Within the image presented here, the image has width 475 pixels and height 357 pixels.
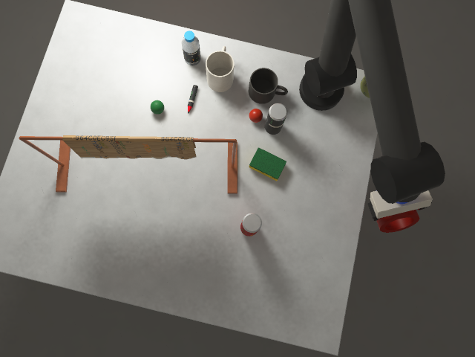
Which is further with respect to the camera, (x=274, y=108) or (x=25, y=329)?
(x=25, y=329)

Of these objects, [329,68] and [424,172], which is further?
[329,68]

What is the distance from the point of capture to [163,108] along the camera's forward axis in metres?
1.300

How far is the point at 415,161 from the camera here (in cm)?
88.8

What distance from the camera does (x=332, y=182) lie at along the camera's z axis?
4.252 feet

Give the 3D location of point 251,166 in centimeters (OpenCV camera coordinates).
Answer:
(4.1, -3.5, 127.6)

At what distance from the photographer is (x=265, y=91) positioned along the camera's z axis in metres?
1.346

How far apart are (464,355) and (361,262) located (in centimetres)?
58.0

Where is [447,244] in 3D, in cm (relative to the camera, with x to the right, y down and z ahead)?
(95.7, 30.0, 193.8)

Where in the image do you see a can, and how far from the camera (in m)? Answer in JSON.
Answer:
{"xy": [251, 224], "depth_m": 1.127}

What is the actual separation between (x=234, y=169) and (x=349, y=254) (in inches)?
16.72

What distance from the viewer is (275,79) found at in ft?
4.240

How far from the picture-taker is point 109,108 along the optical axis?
51.99 inches

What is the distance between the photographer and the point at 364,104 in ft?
4.436

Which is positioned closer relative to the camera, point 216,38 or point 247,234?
point 247,234

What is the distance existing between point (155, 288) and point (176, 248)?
124mm

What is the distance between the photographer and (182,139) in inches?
39.67

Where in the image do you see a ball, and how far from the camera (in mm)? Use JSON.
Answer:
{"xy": [255, 115], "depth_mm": 1288}

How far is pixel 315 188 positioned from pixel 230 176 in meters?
0.260
